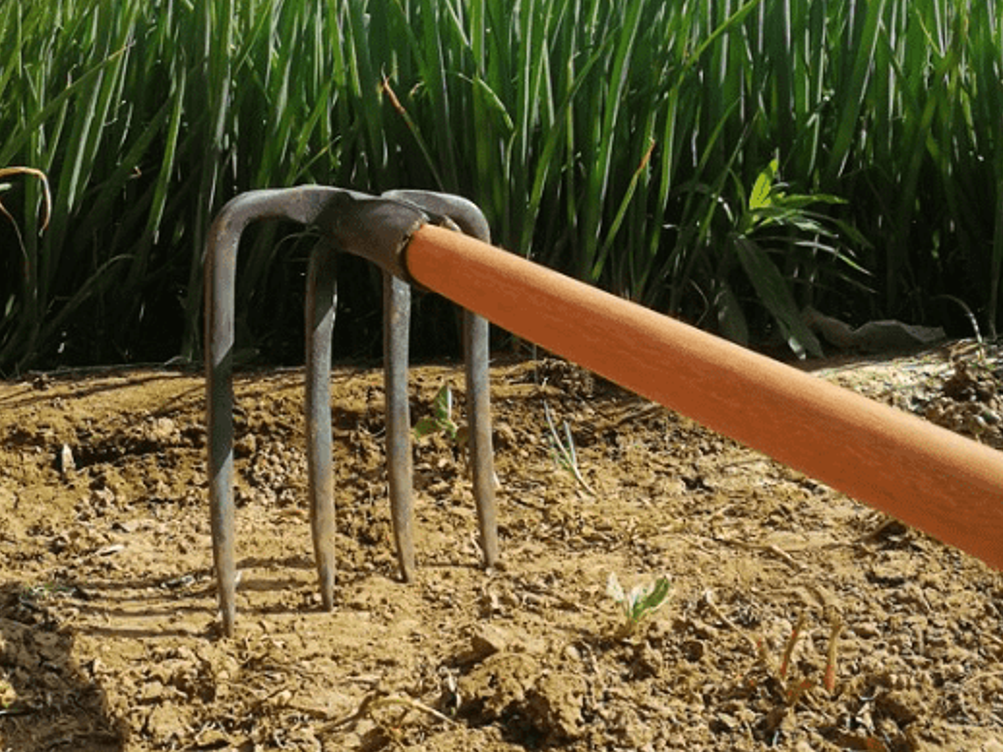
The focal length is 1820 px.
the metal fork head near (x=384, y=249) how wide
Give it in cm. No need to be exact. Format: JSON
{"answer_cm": 14}
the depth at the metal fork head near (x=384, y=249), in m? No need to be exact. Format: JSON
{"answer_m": 0.88}
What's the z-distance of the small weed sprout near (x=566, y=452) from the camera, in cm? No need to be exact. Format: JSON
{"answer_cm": 113}
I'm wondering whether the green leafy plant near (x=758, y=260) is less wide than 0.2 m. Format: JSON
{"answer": true}
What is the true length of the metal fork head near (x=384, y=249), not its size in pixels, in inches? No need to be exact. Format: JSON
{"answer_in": 8}
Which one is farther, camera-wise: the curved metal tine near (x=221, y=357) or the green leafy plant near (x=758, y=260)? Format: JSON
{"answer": "green leafy plant"}
